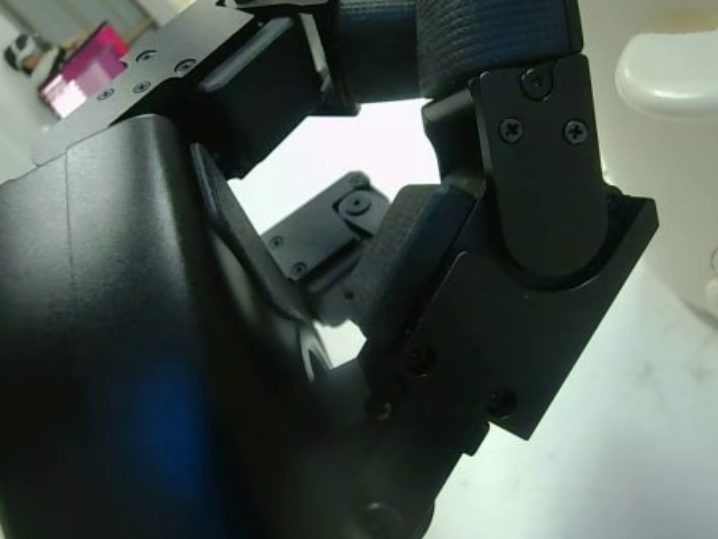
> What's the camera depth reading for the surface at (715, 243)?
Roughly 5.5 inches.
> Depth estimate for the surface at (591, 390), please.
Roughly 7.3 inches.
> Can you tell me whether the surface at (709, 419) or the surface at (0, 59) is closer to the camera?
The surface at (709, 419).
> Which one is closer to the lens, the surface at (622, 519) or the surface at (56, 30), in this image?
The surface at (622, 519).
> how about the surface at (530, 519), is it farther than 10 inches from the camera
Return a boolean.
False
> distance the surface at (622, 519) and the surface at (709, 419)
Roughly 1.7 inches.
